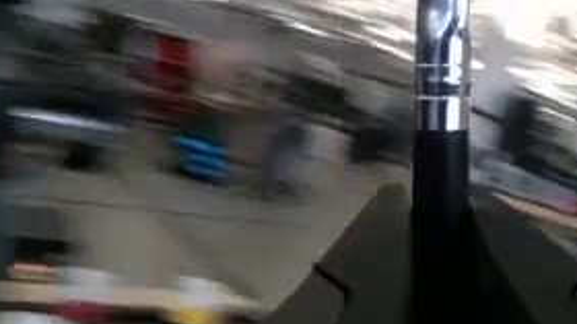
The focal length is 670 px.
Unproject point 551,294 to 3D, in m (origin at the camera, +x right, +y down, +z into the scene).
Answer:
(0.028, 0.014, 0.069)

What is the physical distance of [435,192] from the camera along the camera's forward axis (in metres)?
0.088

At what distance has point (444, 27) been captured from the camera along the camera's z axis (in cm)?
8.6

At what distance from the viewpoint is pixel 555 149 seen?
13.043 ft

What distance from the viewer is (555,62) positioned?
4.188 metres

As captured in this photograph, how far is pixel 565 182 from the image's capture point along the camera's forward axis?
12.078 ft

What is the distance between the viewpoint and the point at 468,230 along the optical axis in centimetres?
8.9

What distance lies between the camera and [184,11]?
4849mm

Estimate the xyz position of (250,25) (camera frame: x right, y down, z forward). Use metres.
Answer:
(-0.271, -1.002, 4.914)

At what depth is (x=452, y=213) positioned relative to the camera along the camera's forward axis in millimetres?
88

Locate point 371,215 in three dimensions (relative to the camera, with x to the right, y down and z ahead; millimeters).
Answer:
(12, 7, 92)

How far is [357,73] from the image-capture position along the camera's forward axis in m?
5.069

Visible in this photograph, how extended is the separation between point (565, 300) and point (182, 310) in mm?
600
